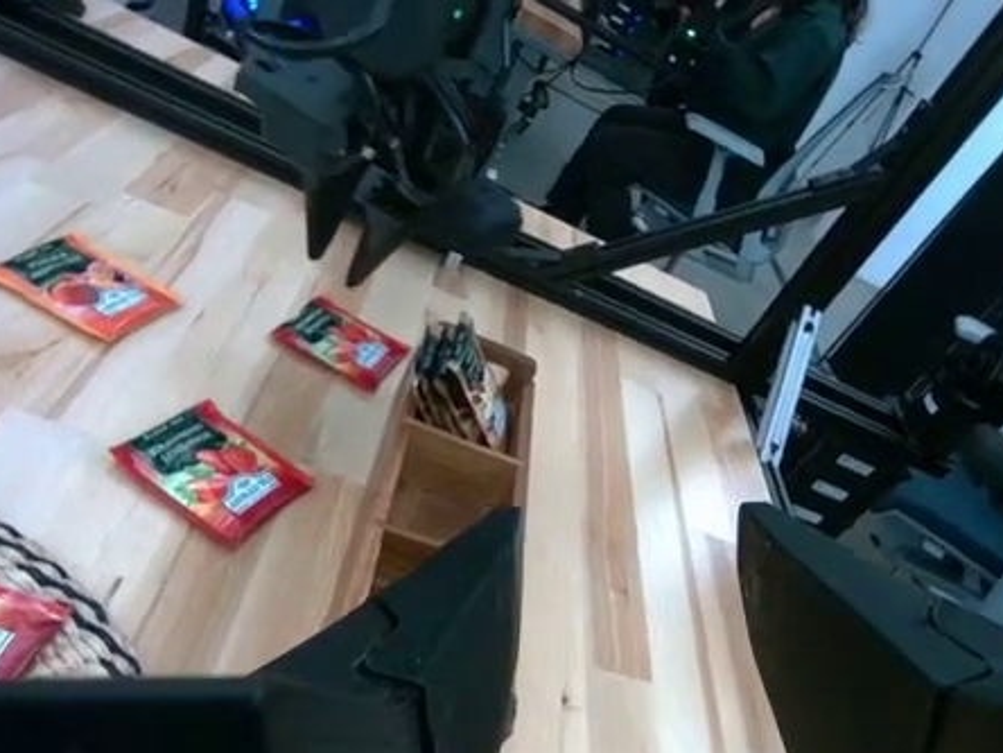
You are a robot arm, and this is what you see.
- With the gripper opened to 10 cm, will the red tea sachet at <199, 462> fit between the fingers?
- Yes.
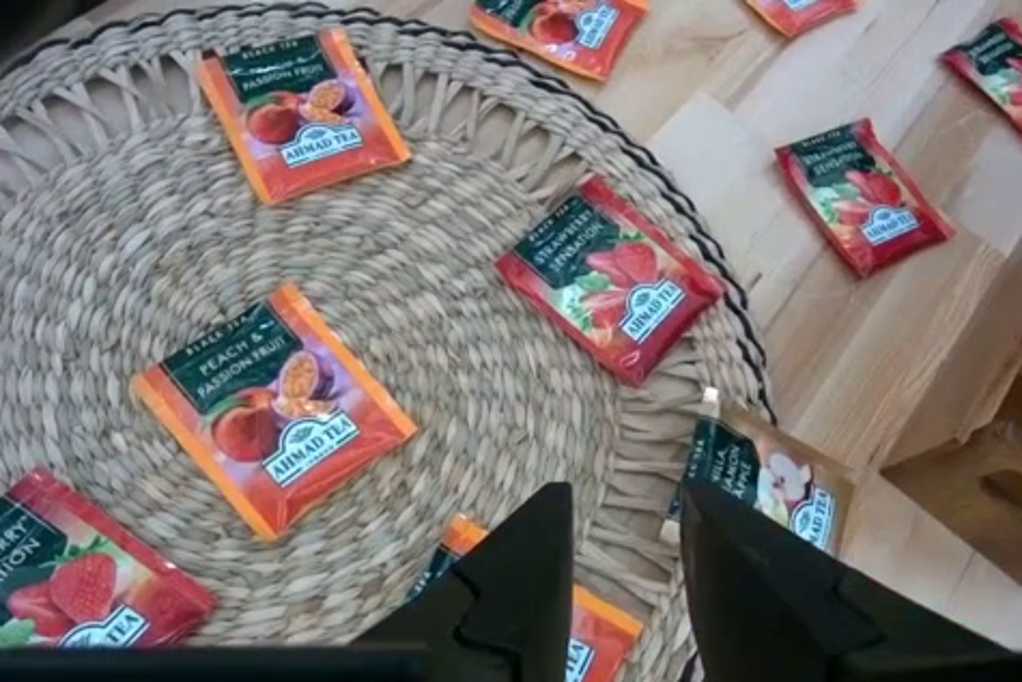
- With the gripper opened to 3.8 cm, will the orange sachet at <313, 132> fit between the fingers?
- No.
